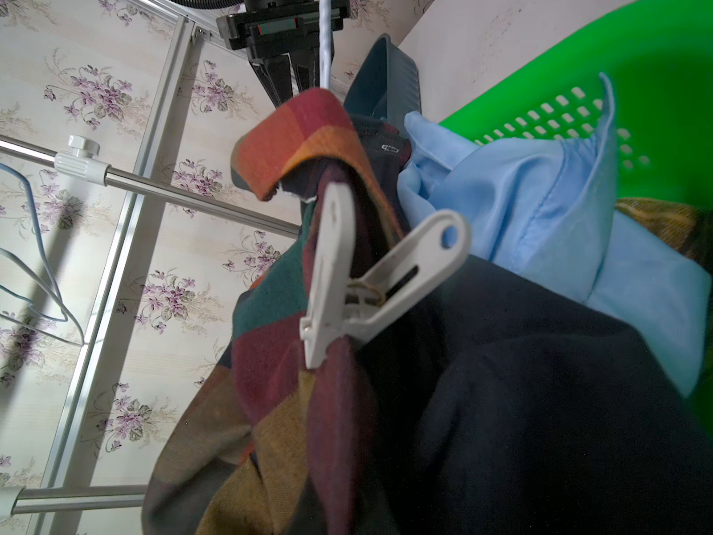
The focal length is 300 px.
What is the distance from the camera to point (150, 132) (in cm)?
56.3

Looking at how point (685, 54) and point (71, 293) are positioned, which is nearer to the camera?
point (685, 54)

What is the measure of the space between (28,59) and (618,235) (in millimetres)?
886

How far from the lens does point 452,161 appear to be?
0.651ft

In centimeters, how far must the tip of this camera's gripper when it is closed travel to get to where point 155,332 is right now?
61.2

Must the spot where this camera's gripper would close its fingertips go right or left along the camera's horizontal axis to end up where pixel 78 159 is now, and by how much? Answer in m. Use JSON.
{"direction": "left", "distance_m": 0.329}

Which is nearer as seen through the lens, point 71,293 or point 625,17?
point 625,17

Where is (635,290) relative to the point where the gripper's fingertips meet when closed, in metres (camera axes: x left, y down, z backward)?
(-0.119, -0.040, -0.034)

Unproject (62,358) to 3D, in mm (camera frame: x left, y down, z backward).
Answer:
(512, 149, -503)

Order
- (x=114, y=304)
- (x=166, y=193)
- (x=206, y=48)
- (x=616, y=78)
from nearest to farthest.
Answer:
1. (x=616, y=78)
2. (x=166, y=193)
3. (x=114, y=304)
4. (x=206, y=48)

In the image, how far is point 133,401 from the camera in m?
0.539

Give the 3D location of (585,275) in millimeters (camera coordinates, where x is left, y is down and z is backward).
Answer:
(-99, 3, -135)

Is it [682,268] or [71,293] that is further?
[71,293]

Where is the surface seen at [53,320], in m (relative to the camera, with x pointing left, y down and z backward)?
(0.530, 0.087, -0.503)

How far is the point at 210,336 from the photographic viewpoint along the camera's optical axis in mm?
604

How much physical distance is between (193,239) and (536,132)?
0.624 meters

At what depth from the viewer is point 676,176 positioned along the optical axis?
151 millimetres

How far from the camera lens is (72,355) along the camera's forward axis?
50.9 centimetres

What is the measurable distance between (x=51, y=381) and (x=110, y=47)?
1.979ft

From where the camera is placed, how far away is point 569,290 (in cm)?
13.3

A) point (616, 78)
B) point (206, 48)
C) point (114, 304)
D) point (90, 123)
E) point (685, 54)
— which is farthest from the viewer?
point (206, 48)

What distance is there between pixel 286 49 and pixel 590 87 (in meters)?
0.193

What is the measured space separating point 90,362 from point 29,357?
0.323ft

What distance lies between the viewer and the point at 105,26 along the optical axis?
572 mm

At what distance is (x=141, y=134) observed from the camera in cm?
59.4

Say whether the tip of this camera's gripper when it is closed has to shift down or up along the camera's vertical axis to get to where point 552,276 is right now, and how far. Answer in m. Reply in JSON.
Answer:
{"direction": "up", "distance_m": 0.046}

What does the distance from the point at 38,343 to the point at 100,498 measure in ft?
1.031
